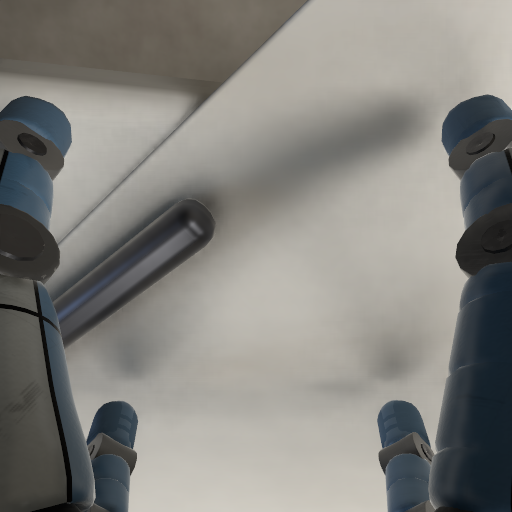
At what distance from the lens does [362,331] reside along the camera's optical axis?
0.503ft

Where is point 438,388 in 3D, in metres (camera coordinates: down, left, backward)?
(0.055, -0.075, -0.168)

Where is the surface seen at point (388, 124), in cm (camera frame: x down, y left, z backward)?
(-3.7, -3.7, -11.5)

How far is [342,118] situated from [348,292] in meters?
0.06

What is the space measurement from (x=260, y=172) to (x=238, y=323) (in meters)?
0.06

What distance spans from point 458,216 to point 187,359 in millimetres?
110

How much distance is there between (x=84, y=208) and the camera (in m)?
0.13

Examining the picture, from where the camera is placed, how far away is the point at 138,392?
0.561 feet

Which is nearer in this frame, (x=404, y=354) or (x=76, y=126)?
(x=76, y=126)

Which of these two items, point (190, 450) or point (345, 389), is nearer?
point (345, 389)

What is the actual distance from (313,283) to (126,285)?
62 mm

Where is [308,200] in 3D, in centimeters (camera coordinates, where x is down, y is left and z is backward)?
(-1.7, -1.6, -12.7)

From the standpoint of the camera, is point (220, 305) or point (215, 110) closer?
point (215, 110)

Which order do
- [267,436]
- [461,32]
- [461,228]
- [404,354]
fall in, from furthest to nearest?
[267,436] → [404,354] → [461,228] → [461,32]

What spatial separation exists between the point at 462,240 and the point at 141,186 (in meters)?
0.09

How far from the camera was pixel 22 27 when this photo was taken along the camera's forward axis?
79.4cm

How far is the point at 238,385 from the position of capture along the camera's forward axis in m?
0.17

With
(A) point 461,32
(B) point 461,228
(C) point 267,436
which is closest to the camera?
(A) point 461,32

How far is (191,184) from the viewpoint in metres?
0.12

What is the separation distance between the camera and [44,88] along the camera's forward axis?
0.12 m

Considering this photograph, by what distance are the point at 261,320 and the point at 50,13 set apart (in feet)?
2.92

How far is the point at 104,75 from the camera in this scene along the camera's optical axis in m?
0.13

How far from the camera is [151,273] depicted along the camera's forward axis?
0.12m
